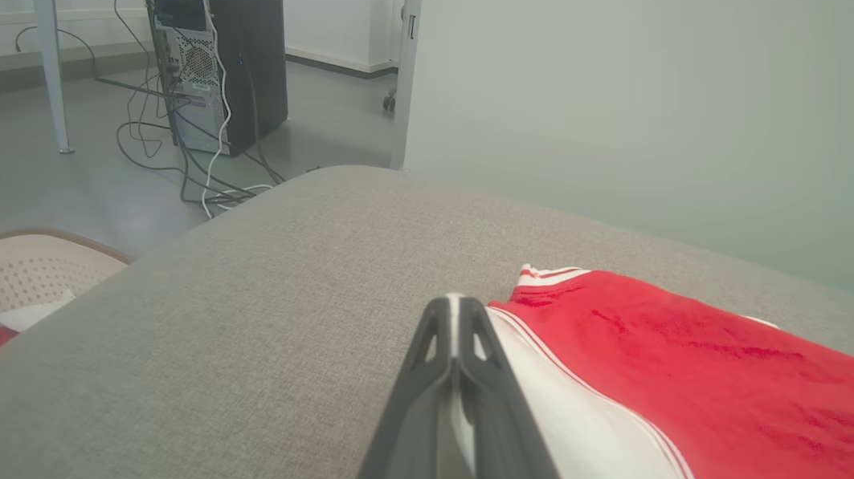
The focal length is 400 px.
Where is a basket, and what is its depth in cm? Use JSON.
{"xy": [21, 275], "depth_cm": 59.3}
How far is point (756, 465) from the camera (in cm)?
18.8
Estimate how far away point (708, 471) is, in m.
0.18
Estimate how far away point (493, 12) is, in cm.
60.3
